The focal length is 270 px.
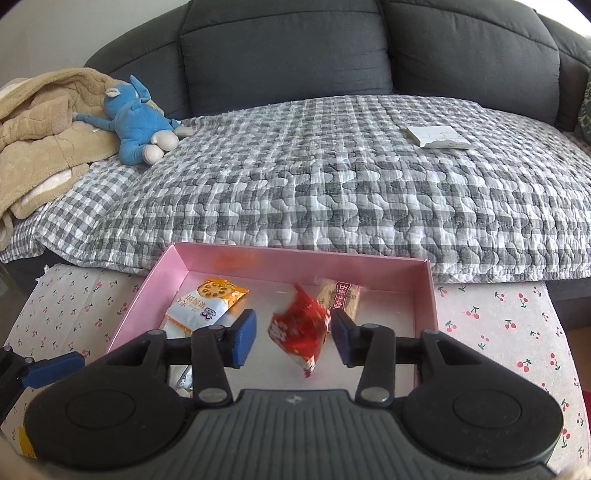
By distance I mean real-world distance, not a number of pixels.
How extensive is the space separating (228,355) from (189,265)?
0.218 meters

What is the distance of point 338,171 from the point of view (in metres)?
0.291

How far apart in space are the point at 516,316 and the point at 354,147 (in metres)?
0.275

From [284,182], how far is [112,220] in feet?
0.890

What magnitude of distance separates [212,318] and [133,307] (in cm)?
7.7

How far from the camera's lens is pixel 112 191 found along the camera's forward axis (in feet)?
1.513

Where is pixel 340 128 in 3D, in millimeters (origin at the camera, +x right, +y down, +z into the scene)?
(78, -199, 412)

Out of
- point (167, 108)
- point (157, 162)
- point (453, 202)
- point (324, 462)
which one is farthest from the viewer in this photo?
point (167, 108)

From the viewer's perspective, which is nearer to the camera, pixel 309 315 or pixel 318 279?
pixel 309 315

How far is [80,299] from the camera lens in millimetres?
306

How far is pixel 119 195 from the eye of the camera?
470 mm

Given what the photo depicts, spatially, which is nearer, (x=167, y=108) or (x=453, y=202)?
(x=453, y=202)

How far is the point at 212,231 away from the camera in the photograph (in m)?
0.298

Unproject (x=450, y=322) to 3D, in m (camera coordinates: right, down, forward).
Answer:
(0.144, 0.066, 0.215)

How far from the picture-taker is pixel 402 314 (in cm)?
22.5

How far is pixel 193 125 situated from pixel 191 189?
391 mm

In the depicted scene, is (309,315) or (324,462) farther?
(309,315)

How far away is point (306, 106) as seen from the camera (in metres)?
0.560

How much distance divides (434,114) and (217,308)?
51.7 centimetres

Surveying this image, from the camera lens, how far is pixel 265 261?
25.7cm

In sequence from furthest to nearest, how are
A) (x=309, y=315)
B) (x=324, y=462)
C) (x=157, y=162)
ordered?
(x=157, y=162) > (x=309, y=315) > (x=324, y=462)

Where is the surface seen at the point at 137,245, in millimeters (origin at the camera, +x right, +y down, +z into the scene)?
(-202, -7, 318)

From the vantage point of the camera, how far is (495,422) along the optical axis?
0.037 metres
